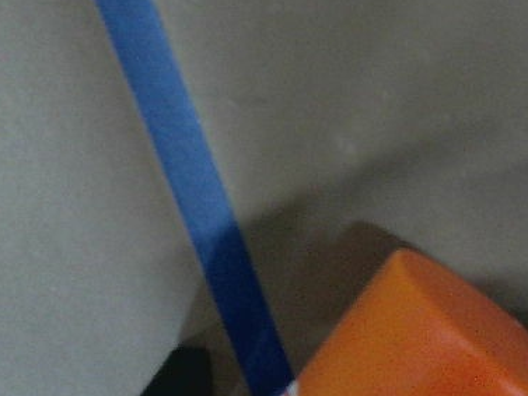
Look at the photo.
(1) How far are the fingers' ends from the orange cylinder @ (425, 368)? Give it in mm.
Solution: 62 millimetres
